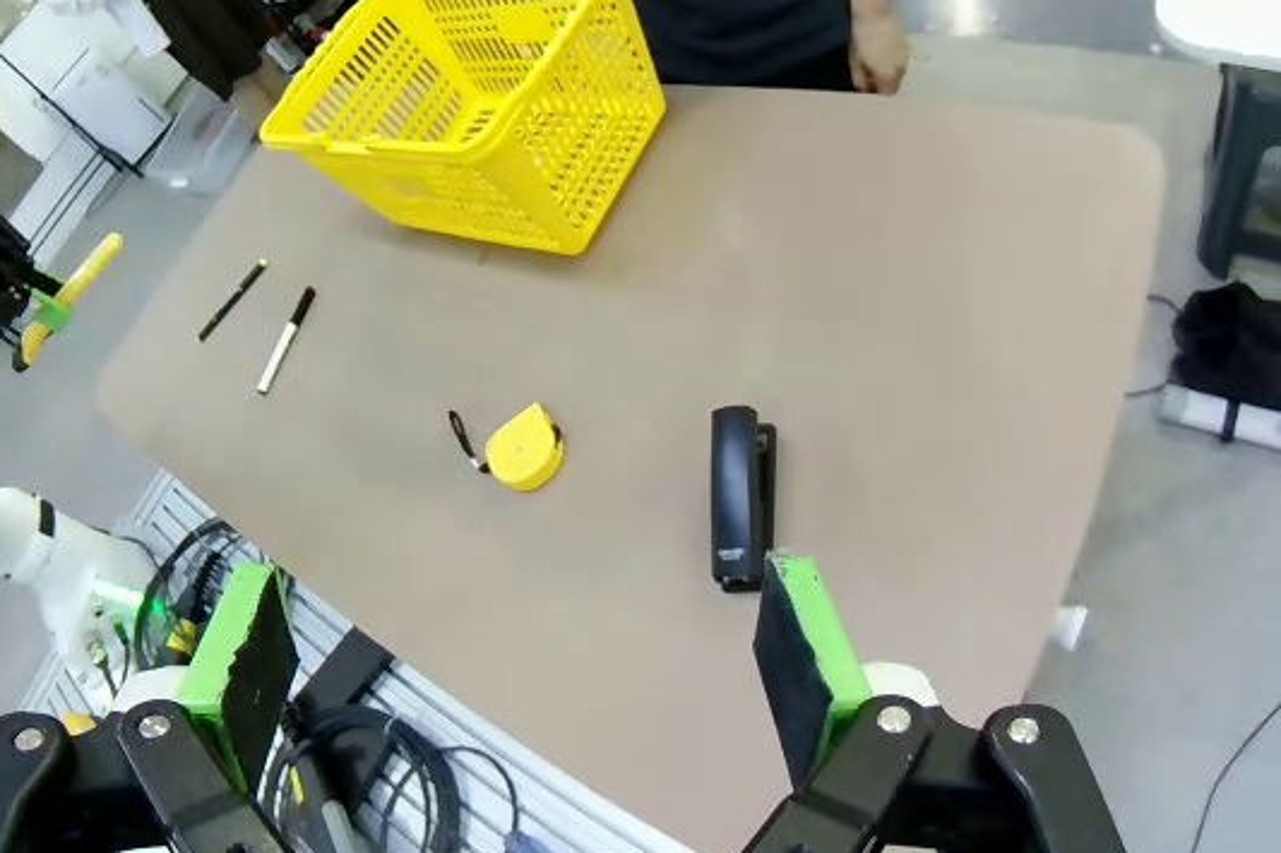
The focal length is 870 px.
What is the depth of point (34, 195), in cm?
406.2
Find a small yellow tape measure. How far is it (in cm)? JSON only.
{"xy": [525, 452], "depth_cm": 66.7}
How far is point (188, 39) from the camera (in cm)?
231.4
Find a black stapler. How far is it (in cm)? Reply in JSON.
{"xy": [743, 452], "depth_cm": 53.5}
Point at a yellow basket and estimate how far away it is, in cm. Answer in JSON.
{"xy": [472, 154], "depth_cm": 64.2}
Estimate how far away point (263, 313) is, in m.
1.026
